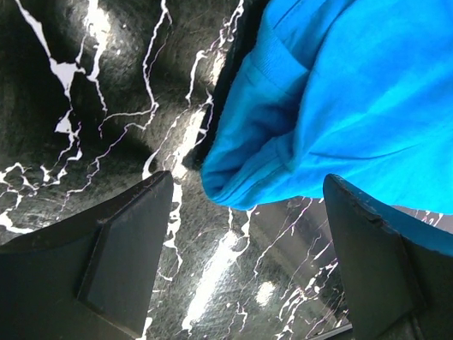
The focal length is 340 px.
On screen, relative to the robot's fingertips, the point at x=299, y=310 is lower.
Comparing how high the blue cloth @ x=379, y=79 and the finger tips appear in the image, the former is higher.
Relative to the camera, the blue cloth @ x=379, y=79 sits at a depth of 185 mm.
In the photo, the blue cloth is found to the right of the gripper.
